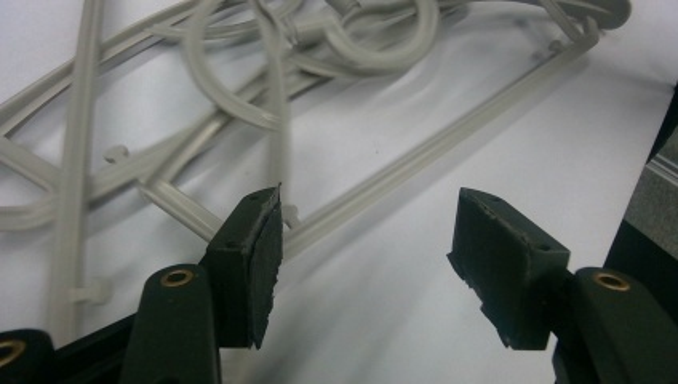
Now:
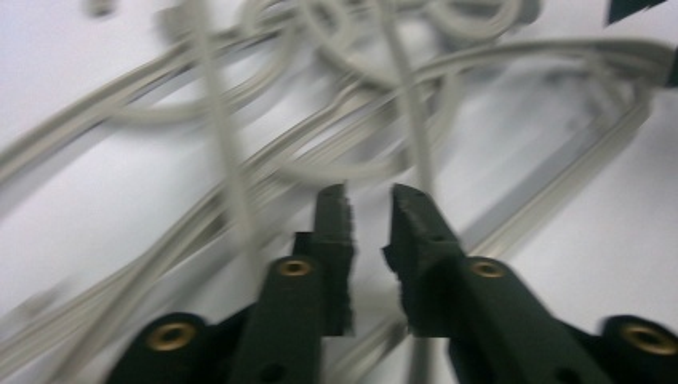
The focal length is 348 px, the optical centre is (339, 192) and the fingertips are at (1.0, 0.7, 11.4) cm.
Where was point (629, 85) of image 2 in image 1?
[580, 24]
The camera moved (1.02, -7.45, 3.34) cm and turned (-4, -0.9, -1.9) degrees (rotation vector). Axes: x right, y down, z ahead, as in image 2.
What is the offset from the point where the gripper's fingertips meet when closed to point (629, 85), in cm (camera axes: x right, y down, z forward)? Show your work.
Match in image 1: (580, 24)
Lens distortion: small
Corrected for the turn = (580, 24) rotated by (4, 0.9, 1.9) degrees = (603, 0)
Parallax in y = 0 - 85 = -85 px
Pixels from centre = 0 - 192 = -192 px
Depth = (focal length × move down - pixels from centre × move ahead) / parallax = (348 × (-7.45) - (-192) × 3.34) / (-85) = (-2592.6 - (-641.28)) / (-85) = -1951.32 / (-85) = 23.0 cm
Right of the camera ≈ 19.4 cm
Down from the camera ≈ -7.1 cm
From the fingertips = (right, down, depth) - fingertips = (19.4, -7.1, 23.0) - (1.0, 0.7, 11.4) = (18.4, -7.8, 11.6) cm
Is that point where the fingertips would close? no
